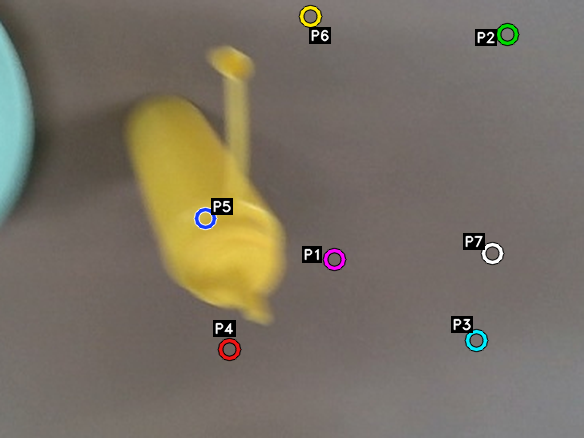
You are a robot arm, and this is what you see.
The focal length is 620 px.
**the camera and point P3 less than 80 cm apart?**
Yes.

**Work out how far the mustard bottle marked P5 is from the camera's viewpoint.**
24.1 cm.

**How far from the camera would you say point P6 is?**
36.6 cm.

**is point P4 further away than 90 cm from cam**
No.

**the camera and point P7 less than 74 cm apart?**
Yes.

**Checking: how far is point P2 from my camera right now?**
42.1 cm.

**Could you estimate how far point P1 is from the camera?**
45.8 cm.

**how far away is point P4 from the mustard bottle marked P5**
24.5 cm.

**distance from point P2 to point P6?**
14.2 cm.

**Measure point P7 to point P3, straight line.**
9.6 cm.

